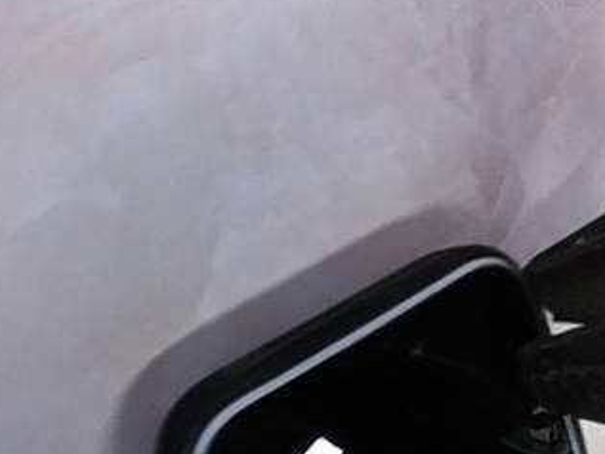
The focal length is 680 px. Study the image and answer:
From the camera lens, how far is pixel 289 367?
0.315 ft

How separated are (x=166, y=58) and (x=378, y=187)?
43 mm

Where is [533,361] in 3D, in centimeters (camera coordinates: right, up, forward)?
(4.1, -2.3, 11.3)

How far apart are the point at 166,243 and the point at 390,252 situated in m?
0.04

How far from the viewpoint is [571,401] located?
108 millimetres

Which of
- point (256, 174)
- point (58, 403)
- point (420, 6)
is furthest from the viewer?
point (420, 6)

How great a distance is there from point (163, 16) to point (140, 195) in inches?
1.19

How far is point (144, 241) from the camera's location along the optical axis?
9.8 cm

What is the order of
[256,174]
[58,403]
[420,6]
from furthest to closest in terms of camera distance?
1. [420,6]
2. [256,174]
3. [58,403]

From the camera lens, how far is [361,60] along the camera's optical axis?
0.12 m

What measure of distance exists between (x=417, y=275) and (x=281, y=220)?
0.94 inches

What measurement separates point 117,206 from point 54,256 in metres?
0.01

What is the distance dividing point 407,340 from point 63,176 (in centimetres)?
5.9

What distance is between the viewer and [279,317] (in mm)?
107

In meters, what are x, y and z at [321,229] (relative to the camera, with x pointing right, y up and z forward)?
(0.003, 0.000, 0.113)

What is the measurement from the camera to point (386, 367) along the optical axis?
0.340 feet

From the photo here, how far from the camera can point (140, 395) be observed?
0.09 m

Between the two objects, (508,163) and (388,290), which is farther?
(508,163)

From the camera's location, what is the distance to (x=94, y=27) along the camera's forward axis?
0.10 meters

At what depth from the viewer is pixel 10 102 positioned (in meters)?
0.09

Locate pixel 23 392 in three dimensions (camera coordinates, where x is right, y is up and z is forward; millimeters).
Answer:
(-39, -22, 86)

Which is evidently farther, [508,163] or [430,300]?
[508,163]

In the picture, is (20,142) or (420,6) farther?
(420,6)
